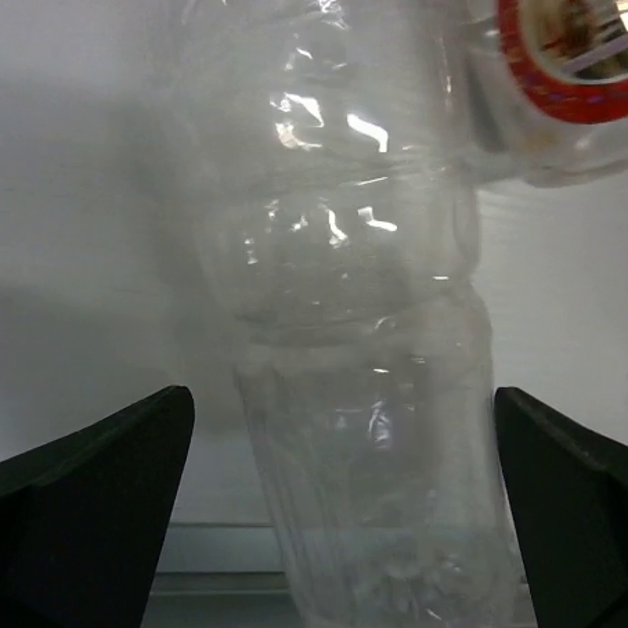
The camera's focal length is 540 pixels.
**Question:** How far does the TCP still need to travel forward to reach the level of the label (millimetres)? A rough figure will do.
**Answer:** 26mm

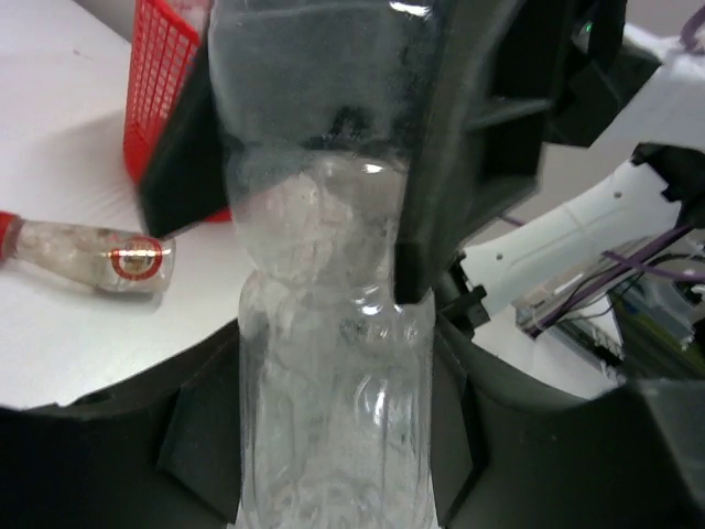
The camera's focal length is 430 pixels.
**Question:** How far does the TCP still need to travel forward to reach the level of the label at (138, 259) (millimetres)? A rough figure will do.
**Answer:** 167mm

